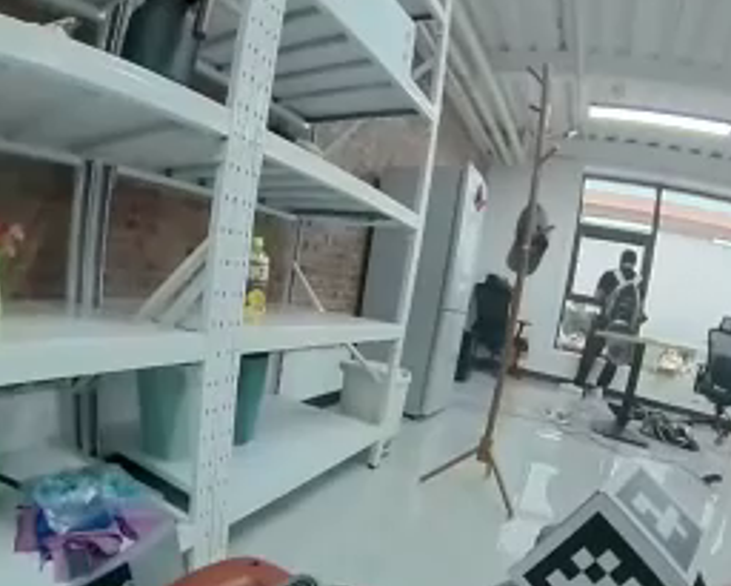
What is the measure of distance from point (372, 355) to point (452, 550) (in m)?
1.575

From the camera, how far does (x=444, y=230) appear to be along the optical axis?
8.159 ft

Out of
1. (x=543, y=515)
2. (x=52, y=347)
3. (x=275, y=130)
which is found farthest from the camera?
(x=275, y=130)

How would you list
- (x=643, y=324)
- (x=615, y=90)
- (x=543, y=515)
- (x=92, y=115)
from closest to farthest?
(x=92, y=115)
(x=543, y=515)
(x=615, y=90)
(x=643, y=324)

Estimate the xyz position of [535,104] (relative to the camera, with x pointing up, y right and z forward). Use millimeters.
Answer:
(1947, 1712, 4298)

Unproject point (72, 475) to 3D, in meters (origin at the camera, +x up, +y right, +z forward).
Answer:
(-0.352, -0.601, 0.706)

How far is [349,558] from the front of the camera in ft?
3.413

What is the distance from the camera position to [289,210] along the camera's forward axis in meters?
1.904

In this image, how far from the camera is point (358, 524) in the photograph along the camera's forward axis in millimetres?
1229

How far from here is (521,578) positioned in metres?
0.184

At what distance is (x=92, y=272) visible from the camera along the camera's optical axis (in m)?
1.105

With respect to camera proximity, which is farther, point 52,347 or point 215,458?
point 215,458

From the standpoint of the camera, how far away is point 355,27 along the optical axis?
1124 mm

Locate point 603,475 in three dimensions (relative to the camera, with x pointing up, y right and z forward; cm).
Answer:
(-90.8, 129.2, 201.7)

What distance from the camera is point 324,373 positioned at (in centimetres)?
239.4

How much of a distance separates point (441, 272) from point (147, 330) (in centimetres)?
192.6

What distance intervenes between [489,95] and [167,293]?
3.518 metres

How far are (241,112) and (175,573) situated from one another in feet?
2.615

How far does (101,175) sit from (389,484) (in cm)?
145.6

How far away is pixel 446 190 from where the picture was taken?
8.196ft

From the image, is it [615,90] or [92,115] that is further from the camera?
[615,90]

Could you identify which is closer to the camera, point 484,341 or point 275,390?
point 275,390

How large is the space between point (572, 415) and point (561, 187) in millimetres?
2934
